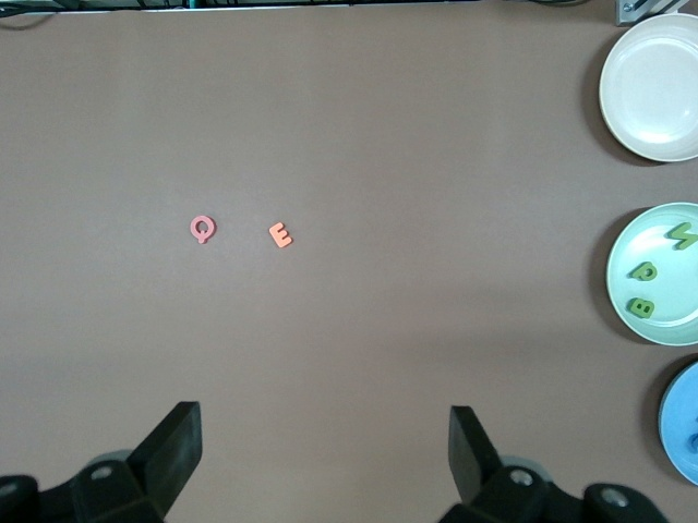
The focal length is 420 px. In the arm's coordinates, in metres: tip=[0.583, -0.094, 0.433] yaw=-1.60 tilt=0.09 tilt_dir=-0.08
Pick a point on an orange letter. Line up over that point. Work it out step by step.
Orange letter: pixel (279, 234)
Going straight down, the gripper lands at: (344, 311)
Gap right in the picture: about -0.087 m
Gap up in the picture: about 0.110 m
Picture right, in the arm's axes = (cos(yaw), sin(yaw)) = (cos(-1.60), sin(-1.60)) = (-0.029, -1.000)
Picture up, in the arm's axes = (-sin(yaw), cos(yaw)) = (1.000, -0.029)
Move = gap right * picture right + gap up * picture up = -0.087 * (-0.029, -1.000) + 0.110 * (1.000, -0.029) = (0.113, 0.084) m
New position = tip + move = (0.583, -0.094) + (0.113, 0.084) = (0.696, -0.010) m
Length of the move = sqrt(0.113^2 + 0.084^2) = 0.141 m
Lined up to begin with (within 0.02 m)? 0.141 >= 0.02, so no
